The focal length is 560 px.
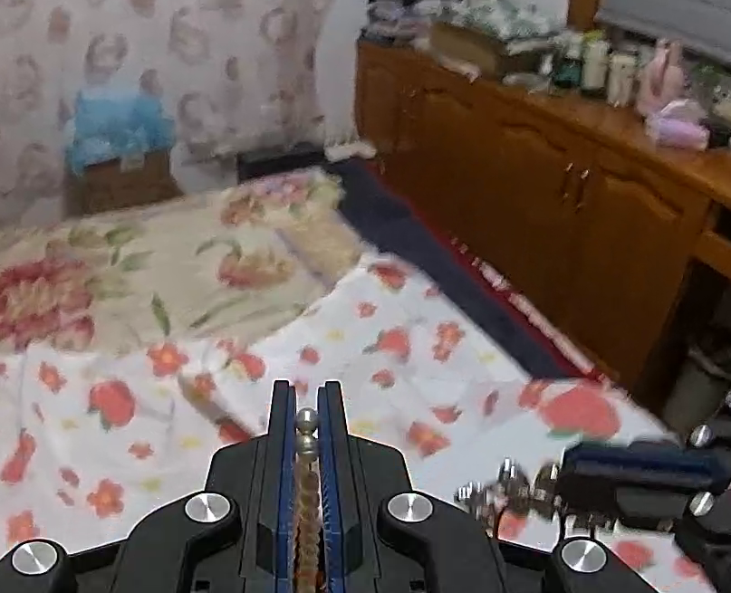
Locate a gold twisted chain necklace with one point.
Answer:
(305,513)

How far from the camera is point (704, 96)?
1.31 m

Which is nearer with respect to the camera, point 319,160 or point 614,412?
point 614,412

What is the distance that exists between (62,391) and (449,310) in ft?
2.23

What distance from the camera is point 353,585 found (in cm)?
7.2

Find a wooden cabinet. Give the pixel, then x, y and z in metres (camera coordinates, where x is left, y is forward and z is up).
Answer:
(562,186), at (-0.559, 1.477, 0.298)

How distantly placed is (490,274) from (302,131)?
48.97 inches

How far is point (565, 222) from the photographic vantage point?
59.14 inches

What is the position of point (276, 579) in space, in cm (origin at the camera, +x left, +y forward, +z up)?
(1.2, 7.1, -4.0)

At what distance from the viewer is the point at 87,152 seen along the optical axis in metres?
1.66

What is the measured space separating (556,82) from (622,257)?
25.34 inches

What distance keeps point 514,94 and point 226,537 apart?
5.415 ft

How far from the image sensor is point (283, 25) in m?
1.87

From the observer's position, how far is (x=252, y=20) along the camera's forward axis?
71.37 inches

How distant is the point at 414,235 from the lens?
4.063 ft

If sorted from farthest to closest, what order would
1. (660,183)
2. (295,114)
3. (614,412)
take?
(295,114), (660,183), (614,412)

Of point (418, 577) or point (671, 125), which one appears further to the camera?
point (671, 125)

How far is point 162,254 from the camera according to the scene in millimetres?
1127

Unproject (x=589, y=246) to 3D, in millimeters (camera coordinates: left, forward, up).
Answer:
(-620, 1450, 129)
